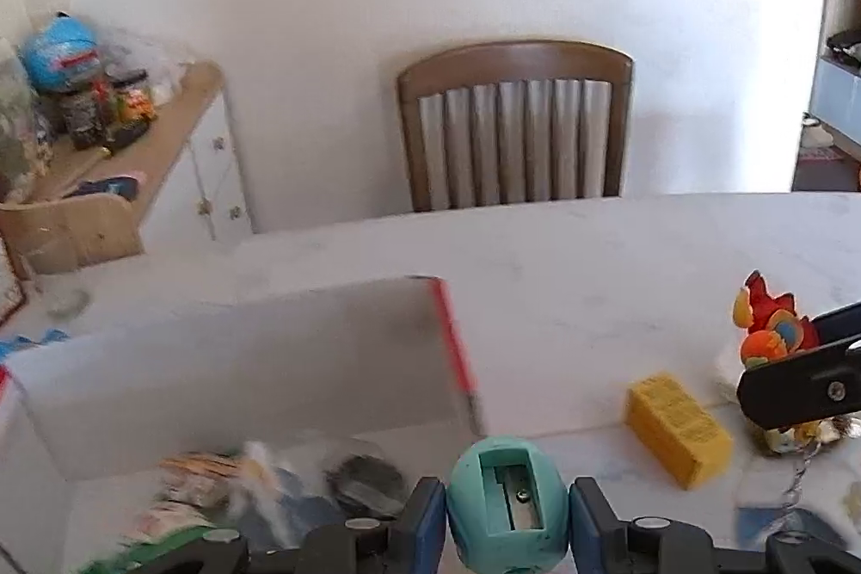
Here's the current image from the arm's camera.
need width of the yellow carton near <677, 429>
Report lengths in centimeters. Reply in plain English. The width across the yellow carton near <677, 429> works out to 4.3 cm.
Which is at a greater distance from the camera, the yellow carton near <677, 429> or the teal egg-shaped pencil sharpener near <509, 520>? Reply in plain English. Out of the yellow carton near <677, 429> and the teal egg-shaped pencil sharpener near <509, 520>, the one further from the camera is the yellow carton.
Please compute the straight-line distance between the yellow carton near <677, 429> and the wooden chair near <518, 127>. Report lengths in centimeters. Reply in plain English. The Euclidean distance from the yellow carton near <677, 429> to the wooden chair near <518, 127> measures 96.9 cm.
